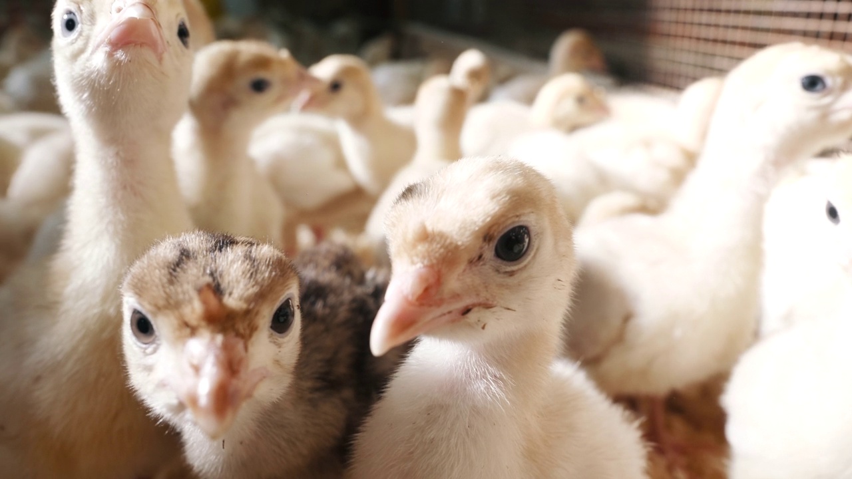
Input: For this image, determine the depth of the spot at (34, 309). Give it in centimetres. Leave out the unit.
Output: 22.5
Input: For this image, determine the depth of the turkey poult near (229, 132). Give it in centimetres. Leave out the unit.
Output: 29.0
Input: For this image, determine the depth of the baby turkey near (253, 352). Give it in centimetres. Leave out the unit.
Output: 17.1
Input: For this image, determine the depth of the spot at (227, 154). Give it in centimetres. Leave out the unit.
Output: 29.0
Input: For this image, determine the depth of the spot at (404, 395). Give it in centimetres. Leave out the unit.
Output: 19.7
